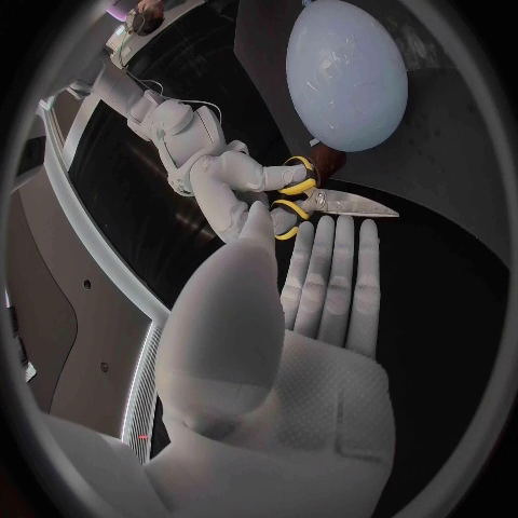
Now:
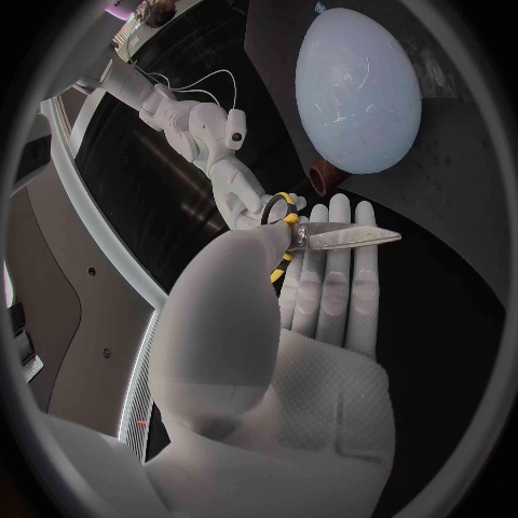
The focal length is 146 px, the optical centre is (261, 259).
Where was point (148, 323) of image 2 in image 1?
[146, 335]
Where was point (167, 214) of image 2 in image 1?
[161, 223]
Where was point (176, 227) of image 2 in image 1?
[170, 236]
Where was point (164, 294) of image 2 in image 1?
[161, 305]
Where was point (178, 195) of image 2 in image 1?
[172, 204]
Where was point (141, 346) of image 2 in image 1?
[140, 360]
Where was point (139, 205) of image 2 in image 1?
[133, 216]
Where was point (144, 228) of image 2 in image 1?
[138, 239]
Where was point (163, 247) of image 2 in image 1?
[158, 258]
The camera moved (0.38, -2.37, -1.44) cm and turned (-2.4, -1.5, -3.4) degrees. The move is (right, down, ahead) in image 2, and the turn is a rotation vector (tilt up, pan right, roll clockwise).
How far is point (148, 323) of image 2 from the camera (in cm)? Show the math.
Match in image 1: (146, 335)
Lens distortion: too large to triangulate
Estimated depth ≈ 119.0 cm
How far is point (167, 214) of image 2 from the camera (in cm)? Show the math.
Match in image 1: (161, 223)
Lens distortion: too large to triangulate
Estimated depth ≈ 111.6 cm
